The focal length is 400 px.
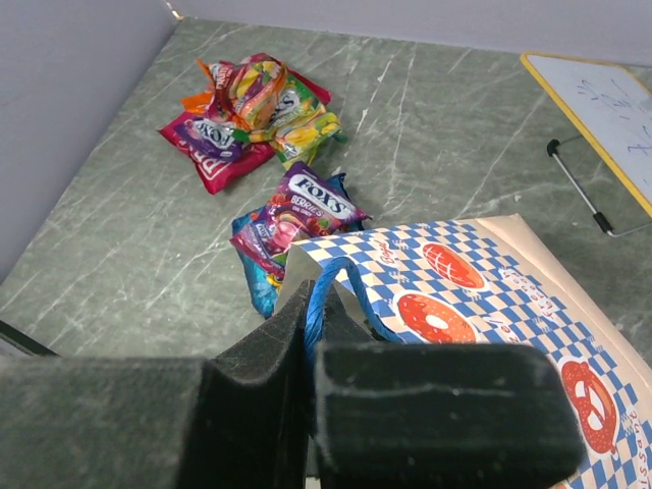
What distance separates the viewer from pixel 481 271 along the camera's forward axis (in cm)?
31.0

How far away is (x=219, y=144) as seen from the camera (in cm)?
64.5

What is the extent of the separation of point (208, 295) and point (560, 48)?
64.7cm

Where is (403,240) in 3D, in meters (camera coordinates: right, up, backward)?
(0.056, 0.001, -0.317)

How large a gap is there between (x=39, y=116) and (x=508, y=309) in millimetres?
816

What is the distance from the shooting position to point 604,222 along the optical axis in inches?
19.37

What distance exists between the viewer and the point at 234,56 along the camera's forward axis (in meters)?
0.783

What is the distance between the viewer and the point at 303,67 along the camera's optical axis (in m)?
0.726

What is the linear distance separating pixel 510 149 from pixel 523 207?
94mm

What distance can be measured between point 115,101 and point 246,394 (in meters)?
0.951

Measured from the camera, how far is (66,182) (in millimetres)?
776

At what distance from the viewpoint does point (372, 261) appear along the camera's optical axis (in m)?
0.283

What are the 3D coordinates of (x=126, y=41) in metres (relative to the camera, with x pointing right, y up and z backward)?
(-0.424, 0.411, -0.812)

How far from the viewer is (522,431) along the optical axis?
0.035m

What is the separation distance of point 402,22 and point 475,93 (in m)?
0.182

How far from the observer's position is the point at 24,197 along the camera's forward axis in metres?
0.716

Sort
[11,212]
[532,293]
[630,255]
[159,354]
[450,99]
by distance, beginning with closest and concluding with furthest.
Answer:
[532,293]
[630,255]
[159,354]
[450,99]
[11,212]

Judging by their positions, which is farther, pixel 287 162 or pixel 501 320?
pixel 287 162

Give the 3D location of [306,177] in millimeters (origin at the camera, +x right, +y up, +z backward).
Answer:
(-37, 86, -539)

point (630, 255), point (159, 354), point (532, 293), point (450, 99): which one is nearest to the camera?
point (532, 293)

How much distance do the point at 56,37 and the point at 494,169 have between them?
30.24 inches

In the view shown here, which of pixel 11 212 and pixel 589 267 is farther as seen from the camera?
pixel 11 212

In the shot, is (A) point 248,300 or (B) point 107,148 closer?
(A) point 248,300
